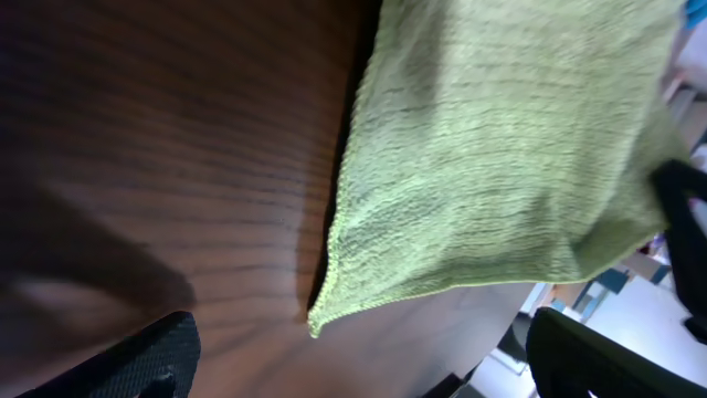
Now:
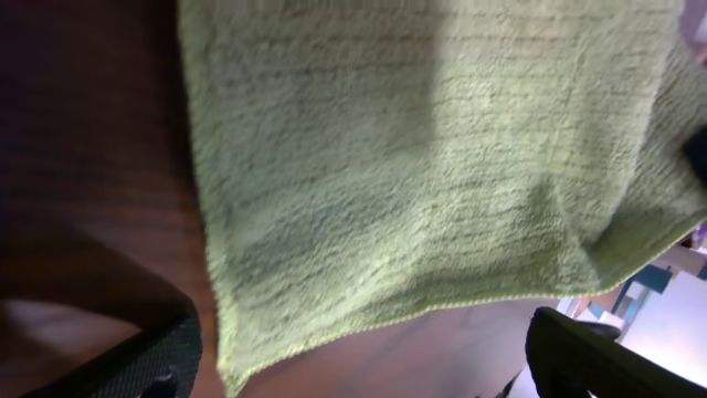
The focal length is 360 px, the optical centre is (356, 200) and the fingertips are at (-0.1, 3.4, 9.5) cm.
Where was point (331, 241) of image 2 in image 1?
[397, 228]
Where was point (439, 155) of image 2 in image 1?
[471, 167]
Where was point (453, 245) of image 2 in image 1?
[472, 238]
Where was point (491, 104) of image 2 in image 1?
[513, 130]
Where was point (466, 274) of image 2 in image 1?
[480, 261]
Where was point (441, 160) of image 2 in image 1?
[472, 172]
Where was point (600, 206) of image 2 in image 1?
[585, 215]
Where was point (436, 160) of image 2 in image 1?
[469, 172]
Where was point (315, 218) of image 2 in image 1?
[388, 210]
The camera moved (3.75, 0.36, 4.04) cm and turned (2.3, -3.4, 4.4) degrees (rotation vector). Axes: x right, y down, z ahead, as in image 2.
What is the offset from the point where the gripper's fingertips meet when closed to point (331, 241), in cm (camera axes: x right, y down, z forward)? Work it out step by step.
In image 1: (397, 228)
Lens distortion: small
Without the rotation = (397, 228) rotated by (-2.3, 3.4, -4.4) degrees = (422, 239)
Disparity in x = 422 - 331 = 91 px
Pixels from centre = 422 - 356 = 66 px
Depth = (focal length * move right - pixels from centre * move ahead) / disparity = (360 * 3.75 - 66 * 4.04) / 91 = (1350 - 266.64) / 91 = 1083.36 / 91 = 11.9 cm
Right of the camera = (x - centre x) * depth / focal length = (331 - 356) * 11.9 / 360 = -0.8 cm
Down from the camera = (y - centre y) * depth / focal length = (241 - 200) * 11.9 / 360 = 1.4 cm
From the fingertips = (right, down, depth) - fingertips = (-0.8, 1.4, 11.9) - (-0.1, 3.4, 9.5) = (-0.7, -2.0, 2.4) cm
Between the fingers? no
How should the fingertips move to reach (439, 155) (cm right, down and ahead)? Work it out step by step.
In image 1: (471, 167)
Lens distortion: small
Without the rotation = (471, 167) rotated by (-2.3, 3.4, -4.4) degrees = (492, 171)
Disparity in x = 492 - 439 = 53 px
Pixels from centre = 492 - 356 = 136 px
Depth = (focal length * move right - pixels from centre * move ahead) / disparity = (360 * 3.75 - 136 * 4.04) / 53 = (1350 - 549.44) / 53 = 800.56 / 53 = 15.1 cm
Right of the camera = (x - centre x) * depth / focal length = (439 - 356) * 15.1 / 360 = 3.5 cm
Down from the camera = (y - centre y) * depth / focal length = (155 - 200) * 15.1 / 360 = -1.9 cm
From the fingertips = (right, down, depth) - fingertips = (3.5, -1.9, 15.1) - (-0.1, 3.4, 9.5) = (3.6, -5.3, 5.6) cm
Between the fingers? no
